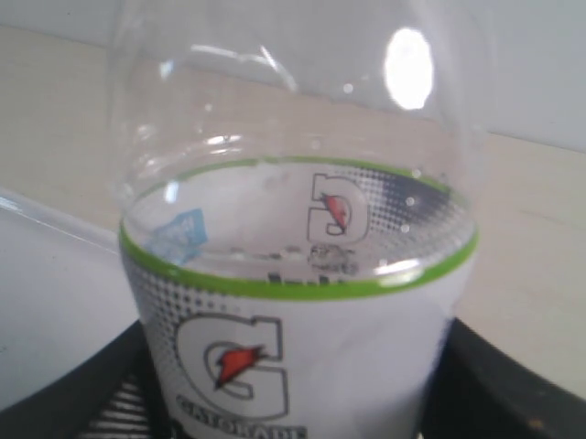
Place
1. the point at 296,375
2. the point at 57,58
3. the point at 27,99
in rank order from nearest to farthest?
the point at 296,375 → the point at 27,99 → the point at 57,58

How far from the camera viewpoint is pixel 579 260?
307mm

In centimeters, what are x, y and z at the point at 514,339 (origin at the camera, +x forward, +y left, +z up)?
(25.2, -12.3, -7.6)

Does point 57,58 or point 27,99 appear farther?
point 57,58

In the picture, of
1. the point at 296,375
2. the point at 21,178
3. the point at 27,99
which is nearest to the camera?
the point at 296,375

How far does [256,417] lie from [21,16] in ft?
2.236

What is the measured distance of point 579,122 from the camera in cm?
41.8

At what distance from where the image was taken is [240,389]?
0.073 metres

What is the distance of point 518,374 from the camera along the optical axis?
7.6cm

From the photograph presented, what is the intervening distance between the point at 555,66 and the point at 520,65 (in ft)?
0.091

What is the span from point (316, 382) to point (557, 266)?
286 millimetres

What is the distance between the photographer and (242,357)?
0.233 feet

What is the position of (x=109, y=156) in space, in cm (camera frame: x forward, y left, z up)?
(37.2, 15.0, 3.7)

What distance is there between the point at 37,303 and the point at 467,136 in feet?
1.179

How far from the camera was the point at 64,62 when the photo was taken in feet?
1.725

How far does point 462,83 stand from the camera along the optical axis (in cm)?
41.3

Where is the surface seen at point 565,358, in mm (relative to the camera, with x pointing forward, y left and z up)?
(244, -146, -84)

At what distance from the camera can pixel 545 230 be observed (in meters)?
0.332

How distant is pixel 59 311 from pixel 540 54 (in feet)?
1.377

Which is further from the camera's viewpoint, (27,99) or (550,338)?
(27,99)

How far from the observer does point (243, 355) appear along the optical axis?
0.071 m

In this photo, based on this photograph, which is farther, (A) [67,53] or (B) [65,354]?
(A) [67,53]

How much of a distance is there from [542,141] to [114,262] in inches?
15.64
